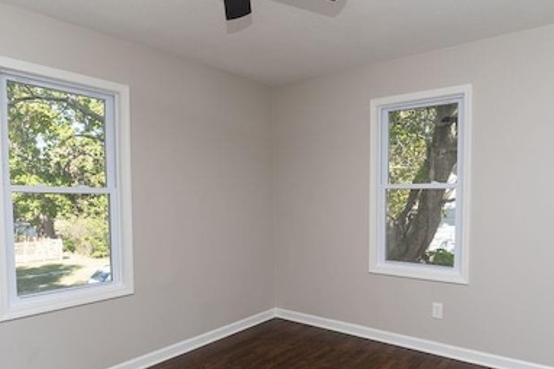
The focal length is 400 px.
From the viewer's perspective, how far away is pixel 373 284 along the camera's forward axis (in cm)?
357

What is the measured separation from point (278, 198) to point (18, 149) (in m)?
2.36

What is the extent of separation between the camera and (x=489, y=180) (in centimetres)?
295

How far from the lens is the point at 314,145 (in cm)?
404

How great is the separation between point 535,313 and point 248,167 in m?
2.84

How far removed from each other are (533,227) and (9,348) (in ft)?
11.8

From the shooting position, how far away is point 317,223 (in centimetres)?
400

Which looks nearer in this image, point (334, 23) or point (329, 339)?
point (334, 23)

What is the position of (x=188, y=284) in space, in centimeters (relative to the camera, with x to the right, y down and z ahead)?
(-77, 90, 351)

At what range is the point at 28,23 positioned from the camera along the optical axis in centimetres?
272

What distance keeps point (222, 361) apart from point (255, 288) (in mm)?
1028

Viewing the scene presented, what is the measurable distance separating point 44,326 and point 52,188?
3.01ft

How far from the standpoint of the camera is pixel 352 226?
3.74 meters

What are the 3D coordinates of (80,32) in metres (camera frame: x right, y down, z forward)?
(-1.33, -1.02, 2.96)

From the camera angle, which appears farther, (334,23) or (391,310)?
(391,310)

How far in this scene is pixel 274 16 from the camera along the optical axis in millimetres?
2753

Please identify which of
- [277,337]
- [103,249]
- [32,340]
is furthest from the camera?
[277,337]

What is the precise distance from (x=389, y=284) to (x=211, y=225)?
5.67ft

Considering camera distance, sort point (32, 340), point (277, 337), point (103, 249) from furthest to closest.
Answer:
point (277, 337) > point (103, 249) > point (32, 340)

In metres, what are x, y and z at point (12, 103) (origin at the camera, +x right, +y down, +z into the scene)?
(-1.66, -0.49, 2.73)

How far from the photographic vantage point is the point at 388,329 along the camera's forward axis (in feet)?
11.3

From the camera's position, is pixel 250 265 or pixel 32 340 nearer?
pixel 32 340

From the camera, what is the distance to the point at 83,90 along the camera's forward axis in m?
3.03
